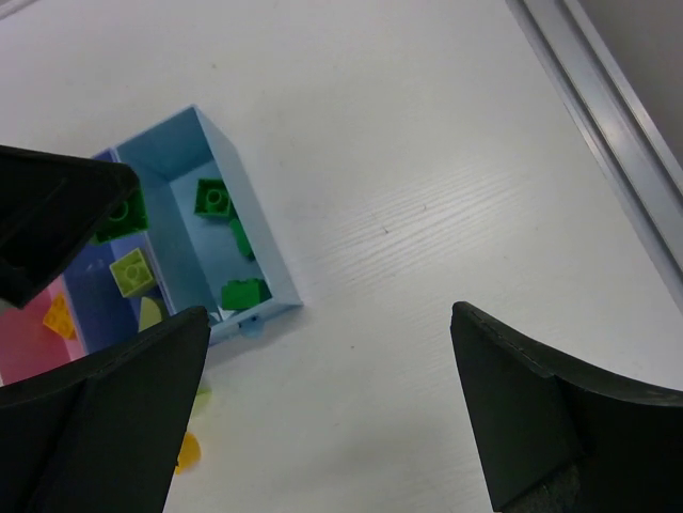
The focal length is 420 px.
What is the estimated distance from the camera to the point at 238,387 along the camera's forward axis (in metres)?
0.358

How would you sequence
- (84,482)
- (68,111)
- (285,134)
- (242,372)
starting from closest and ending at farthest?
(84,482), (242,372), (285,134), (68,111)

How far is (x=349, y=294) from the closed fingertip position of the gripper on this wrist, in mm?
205

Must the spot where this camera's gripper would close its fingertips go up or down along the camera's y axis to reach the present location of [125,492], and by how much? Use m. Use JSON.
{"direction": "down", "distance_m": 0.032}

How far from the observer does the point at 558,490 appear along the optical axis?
7.6cm

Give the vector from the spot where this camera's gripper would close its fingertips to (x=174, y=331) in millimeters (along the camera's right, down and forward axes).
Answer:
(-43, 2, -29)

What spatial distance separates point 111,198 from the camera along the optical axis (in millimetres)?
205

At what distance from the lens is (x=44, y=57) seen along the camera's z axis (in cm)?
43.9

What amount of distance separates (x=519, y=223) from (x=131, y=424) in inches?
12.49

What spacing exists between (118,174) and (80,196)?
2.3 cm

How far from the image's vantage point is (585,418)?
0.218 feet

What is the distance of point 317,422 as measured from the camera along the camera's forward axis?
344 millimetres

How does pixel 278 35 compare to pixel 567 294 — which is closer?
pixel 567 294

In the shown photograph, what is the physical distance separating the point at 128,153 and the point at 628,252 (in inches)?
15.81

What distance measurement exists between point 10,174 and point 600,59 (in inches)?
16.99

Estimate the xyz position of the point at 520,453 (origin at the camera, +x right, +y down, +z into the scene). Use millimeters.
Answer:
(39, 43, 92)

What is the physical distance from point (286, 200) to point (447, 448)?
243 millimetres

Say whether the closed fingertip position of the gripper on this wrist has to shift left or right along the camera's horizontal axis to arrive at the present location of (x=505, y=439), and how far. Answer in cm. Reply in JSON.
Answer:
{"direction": "right", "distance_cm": 4.4}

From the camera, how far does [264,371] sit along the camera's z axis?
0.357 meters

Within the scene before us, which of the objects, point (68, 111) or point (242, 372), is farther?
point (68, 111)

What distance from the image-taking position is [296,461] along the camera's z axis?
342 mm

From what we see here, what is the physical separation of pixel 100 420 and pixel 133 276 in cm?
31.4

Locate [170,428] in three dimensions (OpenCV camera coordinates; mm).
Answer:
(-48, 47, 116)

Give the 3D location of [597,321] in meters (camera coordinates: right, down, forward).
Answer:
(0.195, 0.047, 0.321)

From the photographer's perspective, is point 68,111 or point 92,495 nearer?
point 92,495

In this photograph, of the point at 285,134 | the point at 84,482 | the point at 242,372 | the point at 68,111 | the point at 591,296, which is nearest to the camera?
the point at 84,482

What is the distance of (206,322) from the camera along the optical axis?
0.150 meters
